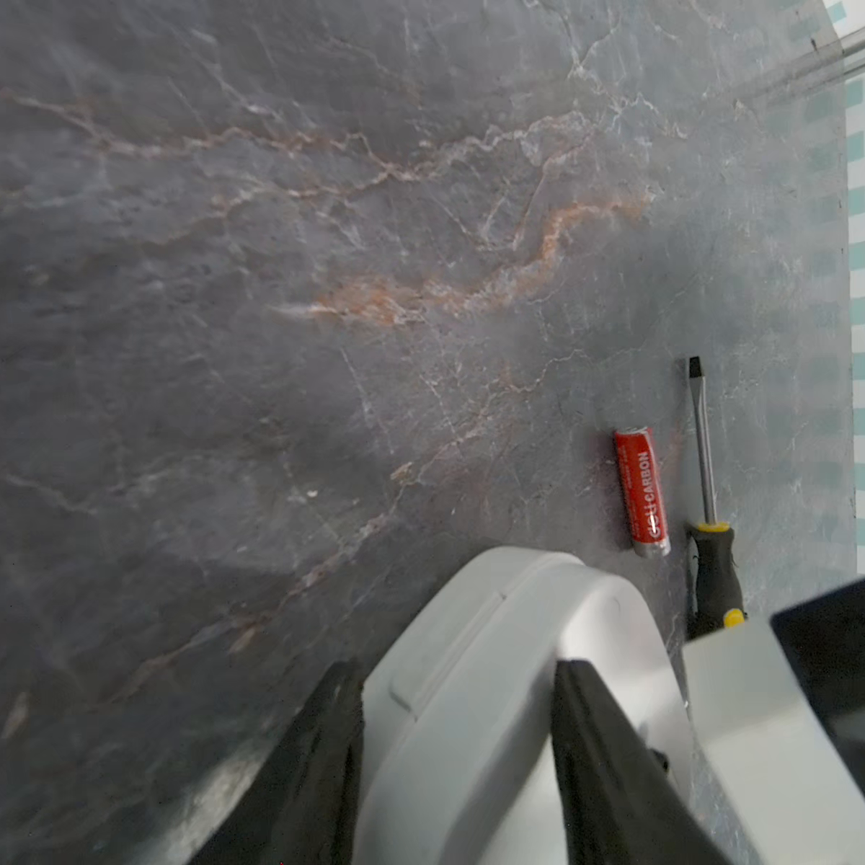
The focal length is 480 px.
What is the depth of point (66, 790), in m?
0.077
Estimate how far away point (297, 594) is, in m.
0.102
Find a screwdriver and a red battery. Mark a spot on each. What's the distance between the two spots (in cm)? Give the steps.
Screwdriver: pixel (716, 578), depth ≈ 22.0 cm
Red battery: pixel (639, 473), depth ≈ 18.2 cm
Offset across the image ≈ 6.9 cm
Depth offset = 22.0 - 18.2 = 3.8 cm
Distance = sqrt(offset across the image^2 + depth offset^2) = sqrt(6.9^2 + 3.8^2) = 7.9 cm
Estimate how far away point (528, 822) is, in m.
0.093
